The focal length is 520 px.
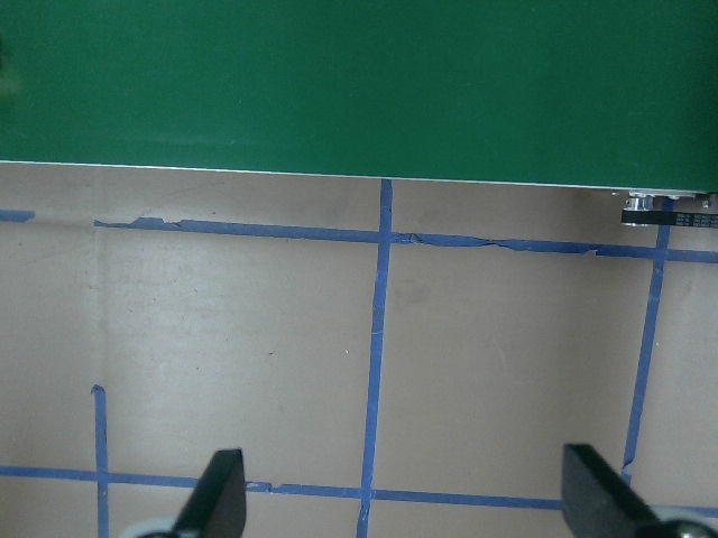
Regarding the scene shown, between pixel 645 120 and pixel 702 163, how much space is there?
2.03 inches

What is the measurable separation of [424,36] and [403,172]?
9.3 centimetres

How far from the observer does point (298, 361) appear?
46.9 cm

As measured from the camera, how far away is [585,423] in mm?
475

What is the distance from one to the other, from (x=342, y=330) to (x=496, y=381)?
14.6cm

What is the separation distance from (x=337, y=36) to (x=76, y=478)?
45.5 cm

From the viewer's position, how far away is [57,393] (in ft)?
1.561

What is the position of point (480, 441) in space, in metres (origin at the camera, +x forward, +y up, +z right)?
(0.478, -0.158, 0.109)

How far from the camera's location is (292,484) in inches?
19.20

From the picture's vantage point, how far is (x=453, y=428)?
1.565ft

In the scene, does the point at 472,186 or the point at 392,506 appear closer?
the point at 472,186

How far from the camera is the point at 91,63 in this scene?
0.362 m

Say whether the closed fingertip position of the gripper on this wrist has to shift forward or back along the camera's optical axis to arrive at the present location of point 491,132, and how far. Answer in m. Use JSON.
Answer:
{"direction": "forward", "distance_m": 0.205}

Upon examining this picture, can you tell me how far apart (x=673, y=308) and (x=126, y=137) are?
467mm

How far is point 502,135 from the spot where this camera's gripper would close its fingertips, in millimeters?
269

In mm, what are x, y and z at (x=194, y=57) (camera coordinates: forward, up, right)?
(361, 147, -115)

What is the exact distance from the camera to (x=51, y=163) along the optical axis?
371 mm

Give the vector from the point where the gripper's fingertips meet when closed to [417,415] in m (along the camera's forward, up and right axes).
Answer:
(0.315, -0.076, 0.040)

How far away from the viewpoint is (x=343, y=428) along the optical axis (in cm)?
47.8

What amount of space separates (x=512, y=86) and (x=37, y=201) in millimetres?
399

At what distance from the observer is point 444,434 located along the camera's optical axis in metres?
0.478

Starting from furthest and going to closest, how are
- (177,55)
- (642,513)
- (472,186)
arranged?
(472,186) → (177,55) → (642,513)

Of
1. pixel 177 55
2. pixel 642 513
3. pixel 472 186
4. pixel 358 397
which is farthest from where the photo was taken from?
pixel 358 397

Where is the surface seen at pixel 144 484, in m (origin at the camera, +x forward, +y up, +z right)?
(0.489, -0.203, -0.204)

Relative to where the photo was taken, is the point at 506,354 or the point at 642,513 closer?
the point at 642,513

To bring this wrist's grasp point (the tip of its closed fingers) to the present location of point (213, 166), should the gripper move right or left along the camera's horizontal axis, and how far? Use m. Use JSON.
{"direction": "left", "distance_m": 0.116}
